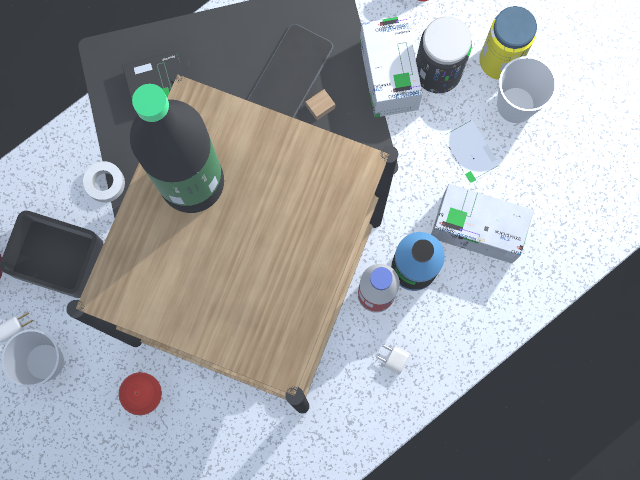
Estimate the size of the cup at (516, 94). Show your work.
Physical size ≈ 10.0 cm
Edge pixels: (499, 112), (546, 64)
Size in pixels = sqrt((546 - 499)^2 + (112 - 64)^2) = 67 px
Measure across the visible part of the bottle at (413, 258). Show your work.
Physical size ≈ 6.5 cm
Edge pixels: (397, 249), (437, 273)
Size in pixels = sqrt((437 - 397)^2 + (273 - 249)^2) = 47 px
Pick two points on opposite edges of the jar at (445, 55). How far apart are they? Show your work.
Physical size ≈ 7.1 cm
Edge pixels: (419, 49), (466, 60)
Size in pixels = sqrt((466 - 419)^2 + (60 - 49)^2) = 48 px
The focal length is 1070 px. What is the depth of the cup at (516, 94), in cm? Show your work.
Distance from the camera = focal length * physical size / size in pixels = 1070 * 10.0 / 67 = 159.7 cm
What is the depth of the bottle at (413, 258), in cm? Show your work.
Distance from the camera = focal length * physical size / size in pixels = 1070 * 6.5 / 47 = 148.0 cm
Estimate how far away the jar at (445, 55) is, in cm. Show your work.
Distance from the camera = focal length * physical size / size in pixels = 1070 * 7.1 / 48 = 158.3 cm
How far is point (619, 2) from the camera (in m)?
1.691
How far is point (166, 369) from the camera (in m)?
1.590
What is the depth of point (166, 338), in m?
1.209
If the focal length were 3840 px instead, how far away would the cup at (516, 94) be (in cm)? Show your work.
Distance from the camera = focal length * physical size / size in pixels = 3840 * 10.0 / 67 = 573.1 cm
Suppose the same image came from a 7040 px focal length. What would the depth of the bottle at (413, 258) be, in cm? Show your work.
Distance from the camera = focal length * physical size / size in pixels = 7040 * 6.5 / 47 = 973.6 cm
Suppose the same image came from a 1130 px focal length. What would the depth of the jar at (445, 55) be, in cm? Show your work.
Distance from the camera = focal length * physical size / size in pixels = 1130 * 7.1 / 48 = 167.1 cm
